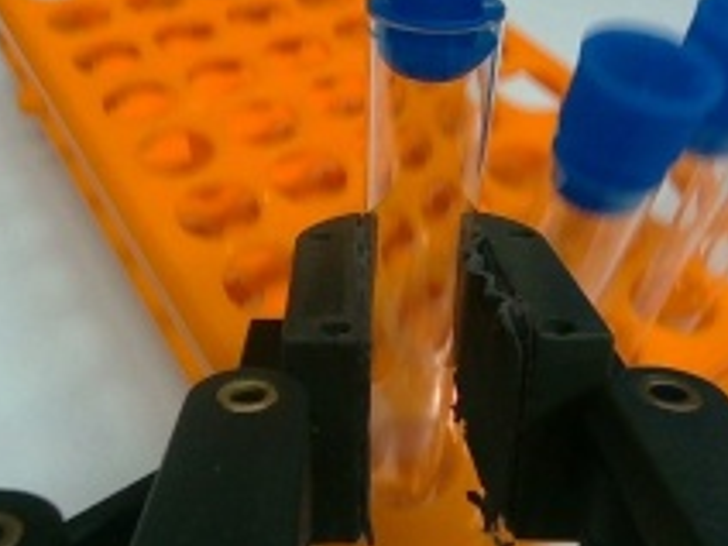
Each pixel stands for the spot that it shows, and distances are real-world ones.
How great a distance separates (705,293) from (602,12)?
0.684 feet

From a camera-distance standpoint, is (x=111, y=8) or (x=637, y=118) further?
(x=111, y=8)

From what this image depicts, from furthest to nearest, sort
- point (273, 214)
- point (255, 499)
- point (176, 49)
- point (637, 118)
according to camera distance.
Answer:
point (176, 49) → point (273, 214) → point (637, 118) → point (255, 499)

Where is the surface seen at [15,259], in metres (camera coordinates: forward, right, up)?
(0.210, -0.100, 0.004)

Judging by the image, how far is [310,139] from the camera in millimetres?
178

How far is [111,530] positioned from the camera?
0.219 ft

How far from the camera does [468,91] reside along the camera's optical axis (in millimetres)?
70

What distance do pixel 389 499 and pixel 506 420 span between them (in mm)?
33

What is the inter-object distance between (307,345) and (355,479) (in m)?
0.02

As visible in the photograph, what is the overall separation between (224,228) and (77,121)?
0.169 ft

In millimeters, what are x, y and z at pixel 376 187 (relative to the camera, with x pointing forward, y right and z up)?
(78, 1, 9)

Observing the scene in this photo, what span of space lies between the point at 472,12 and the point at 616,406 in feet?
0.13

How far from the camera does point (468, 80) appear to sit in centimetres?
6.9

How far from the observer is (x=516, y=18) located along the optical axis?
31.1 cm

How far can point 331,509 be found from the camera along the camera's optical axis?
3.27 inches

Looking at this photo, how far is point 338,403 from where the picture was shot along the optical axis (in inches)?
3.07

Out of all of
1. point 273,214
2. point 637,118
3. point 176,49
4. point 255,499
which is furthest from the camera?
point 176,49

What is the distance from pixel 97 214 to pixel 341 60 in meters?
0.08

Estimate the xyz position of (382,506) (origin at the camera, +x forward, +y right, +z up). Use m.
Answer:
(0.106, 0.003, -0.033)

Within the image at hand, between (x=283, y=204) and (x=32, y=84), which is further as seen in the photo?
(x=32, y=84)

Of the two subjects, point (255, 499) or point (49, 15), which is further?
point (49, 15)

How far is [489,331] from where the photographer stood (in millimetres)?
82

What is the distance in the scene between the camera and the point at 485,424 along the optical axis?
8.4 cm
